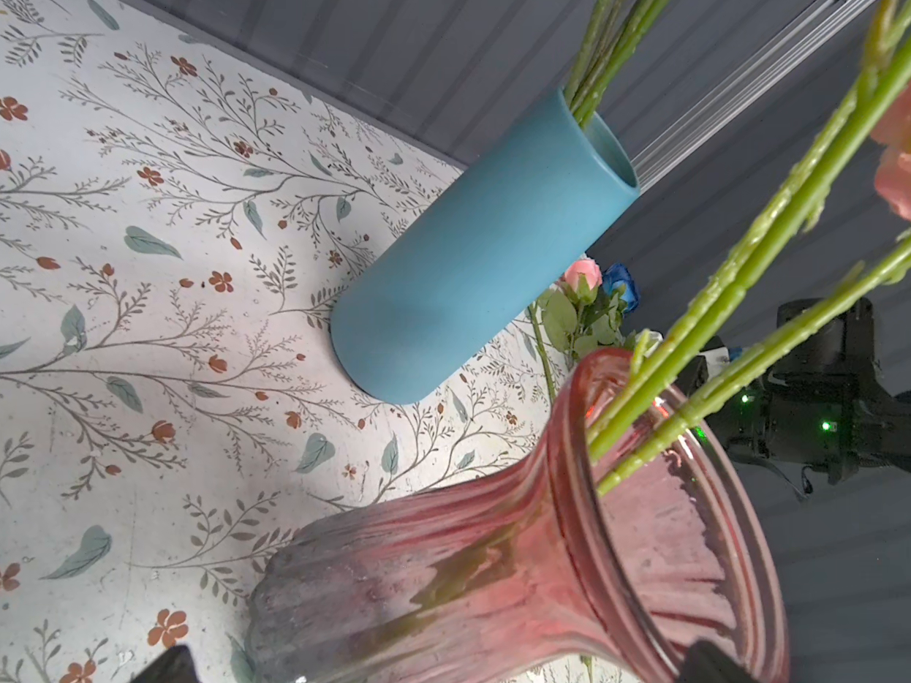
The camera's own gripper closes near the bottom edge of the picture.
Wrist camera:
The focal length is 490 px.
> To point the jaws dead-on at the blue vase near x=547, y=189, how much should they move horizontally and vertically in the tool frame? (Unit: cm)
Right: 5.7cm / up: 5.9cm
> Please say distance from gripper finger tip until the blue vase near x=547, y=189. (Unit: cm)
22.1cm
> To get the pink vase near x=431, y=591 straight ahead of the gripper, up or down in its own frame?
Down
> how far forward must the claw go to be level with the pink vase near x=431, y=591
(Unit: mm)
64mm
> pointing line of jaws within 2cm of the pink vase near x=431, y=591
No
